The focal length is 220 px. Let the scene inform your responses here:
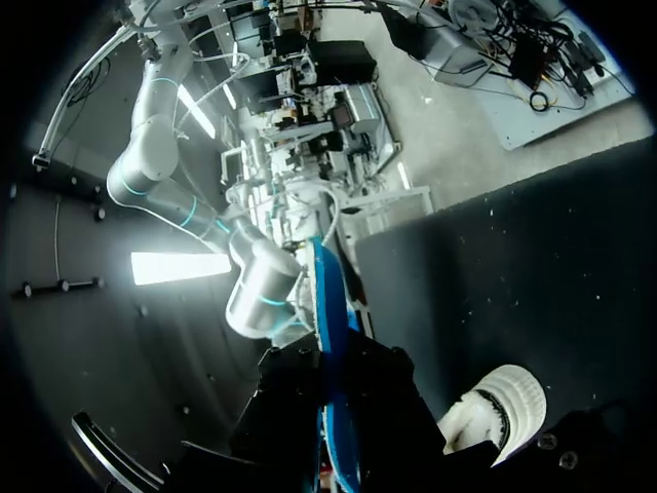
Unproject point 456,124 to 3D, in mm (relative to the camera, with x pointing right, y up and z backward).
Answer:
(634, 672, -861)

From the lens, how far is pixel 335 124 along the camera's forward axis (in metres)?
1.608

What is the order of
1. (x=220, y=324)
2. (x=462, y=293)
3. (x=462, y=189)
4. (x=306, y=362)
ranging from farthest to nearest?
(x=220, y=324), (x=462, y=189), (x=462, y=293), (x=306, y=362)

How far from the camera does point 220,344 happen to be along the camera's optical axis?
10.994ft

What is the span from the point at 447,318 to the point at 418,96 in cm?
142.9

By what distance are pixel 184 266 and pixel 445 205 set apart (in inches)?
99.20

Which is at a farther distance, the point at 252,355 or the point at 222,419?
the point at 252,355

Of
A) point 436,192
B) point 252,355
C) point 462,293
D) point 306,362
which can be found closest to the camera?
point 306,362

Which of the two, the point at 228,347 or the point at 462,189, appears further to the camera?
the point at 228,347

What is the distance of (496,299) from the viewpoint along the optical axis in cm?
13.7

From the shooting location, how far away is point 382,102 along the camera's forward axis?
4.973 feet

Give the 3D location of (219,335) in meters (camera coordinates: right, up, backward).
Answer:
(-2.156, -1.527, -3.413)

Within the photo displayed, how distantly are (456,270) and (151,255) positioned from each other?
2.133m

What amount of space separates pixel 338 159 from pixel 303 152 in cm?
76.0

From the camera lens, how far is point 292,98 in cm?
165.8

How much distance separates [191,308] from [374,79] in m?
3.902

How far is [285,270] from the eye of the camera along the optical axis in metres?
0.350

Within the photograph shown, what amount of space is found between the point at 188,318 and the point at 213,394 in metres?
1.371

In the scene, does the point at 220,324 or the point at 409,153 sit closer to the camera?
the point at 409,153

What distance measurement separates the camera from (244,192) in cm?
127.2

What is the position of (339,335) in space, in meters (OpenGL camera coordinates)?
(0.002, -0.037, -0.094)

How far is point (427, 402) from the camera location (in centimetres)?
31.1

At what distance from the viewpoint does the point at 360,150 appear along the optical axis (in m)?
2.056
